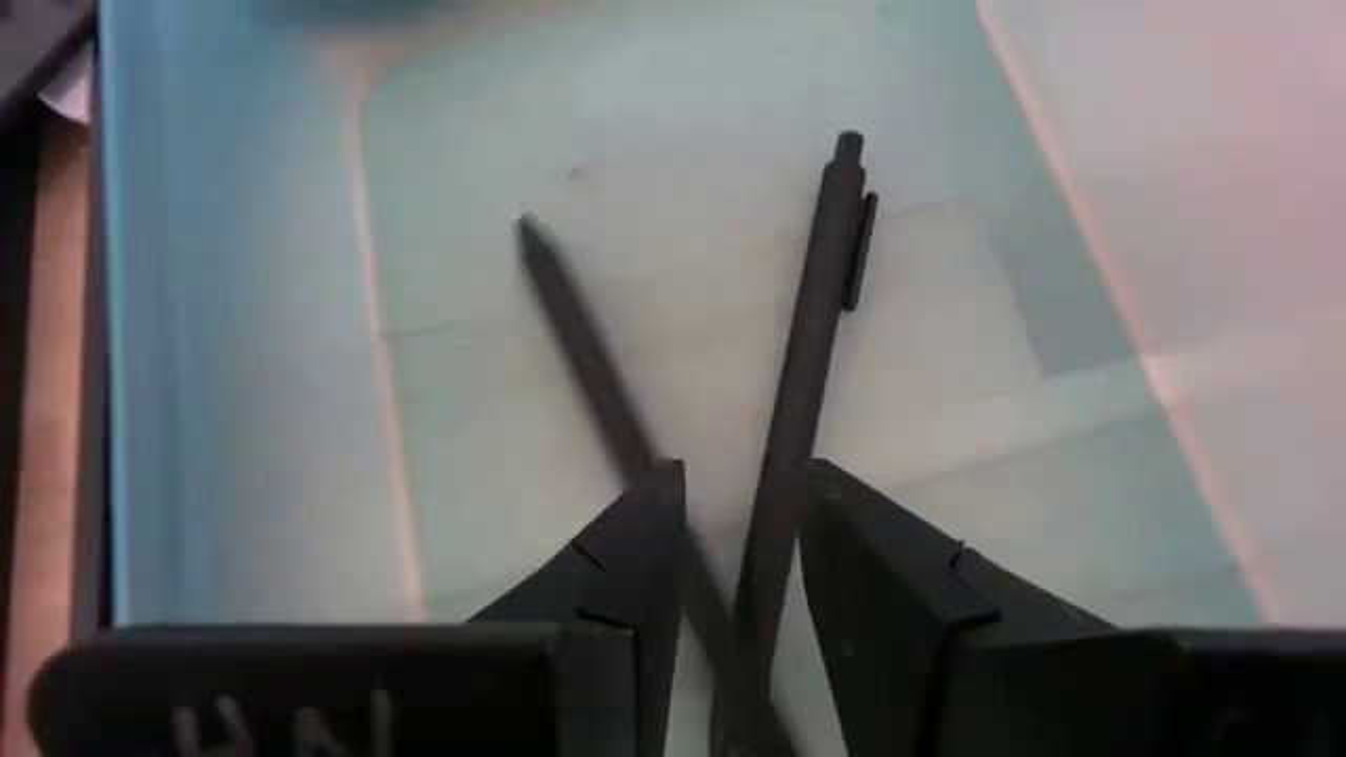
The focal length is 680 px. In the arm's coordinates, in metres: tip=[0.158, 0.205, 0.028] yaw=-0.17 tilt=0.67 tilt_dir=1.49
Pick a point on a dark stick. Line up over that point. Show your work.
Dark stick: pixel (634, 455)
Spot straight below the gripper: (739, 530)
Gap right in the image ≈ -0.023 m
Gap up in the image ≈ 0.016 m
Image right, in the arm's axes = (cos(yaw), sin(yaw)) = (cos(-0.17), sin(-0.17)) = (0.986, -0.169)
Image up, in the arm's axes = (-sin(yaw), cos(yaw)) = (0.169, 0.986)
Move = gap right · image right + gap up · image up = -0.023 · (0.986, -0.169) + 0.016 · (0.169, 0.986) = (-0.020, 0.020) m
Target = tip + move = (0.158, 0.205) + (-0.020, 0.020) = (0.138, 0.225) m
Length of the move = √((-0.020)² + 0.020²) = 0.028 m
Already lined up (within 0.02 m)? 0.028 ≥ 0.02, so no
